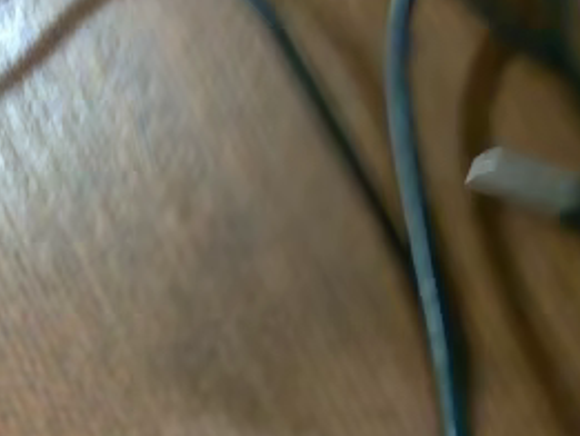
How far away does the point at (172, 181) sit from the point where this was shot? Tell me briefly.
From the viewpoint of this photo, the point at (172, 181) is 12.5 cm away.
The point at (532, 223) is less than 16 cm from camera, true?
Yes
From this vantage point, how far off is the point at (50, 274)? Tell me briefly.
From the lens, the point at (50, 274) is about 13.0 cm away.
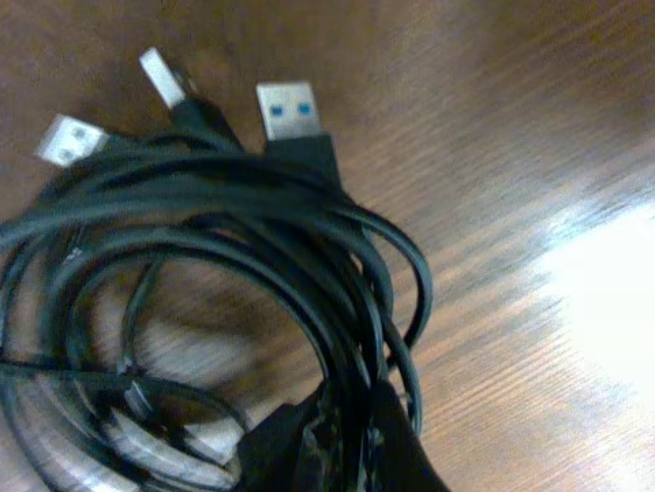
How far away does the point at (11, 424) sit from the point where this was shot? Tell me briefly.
From the viewpoint of this photo, the point at (11, 424) is 14.1 cm away.
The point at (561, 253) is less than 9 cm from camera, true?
No
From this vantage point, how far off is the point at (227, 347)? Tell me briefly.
From the lens, the point at (227, 347) is about 13.7 cm away.
